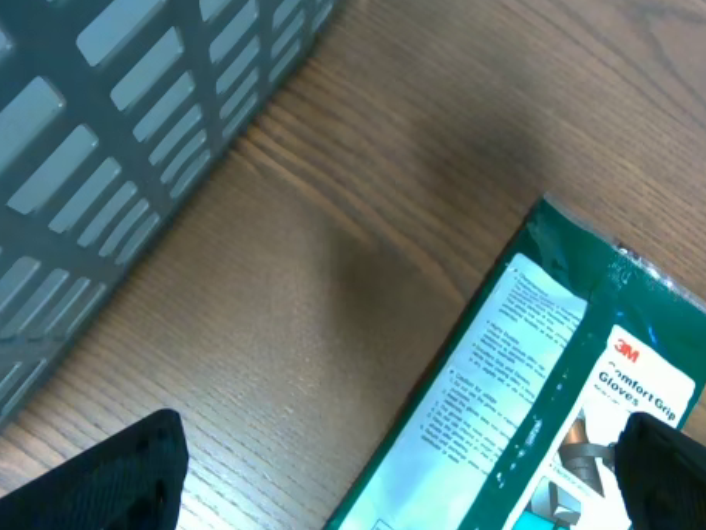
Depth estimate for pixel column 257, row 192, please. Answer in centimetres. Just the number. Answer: 28.5
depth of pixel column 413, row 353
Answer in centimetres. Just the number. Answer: 27.3
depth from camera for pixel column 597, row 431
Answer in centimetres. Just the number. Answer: 25.8
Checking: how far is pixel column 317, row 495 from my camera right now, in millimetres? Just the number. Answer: 254
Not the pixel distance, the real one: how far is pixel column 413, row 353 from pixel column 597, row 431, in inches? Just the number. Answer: 4.2
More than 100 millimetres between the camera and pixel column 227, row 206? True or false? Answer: True
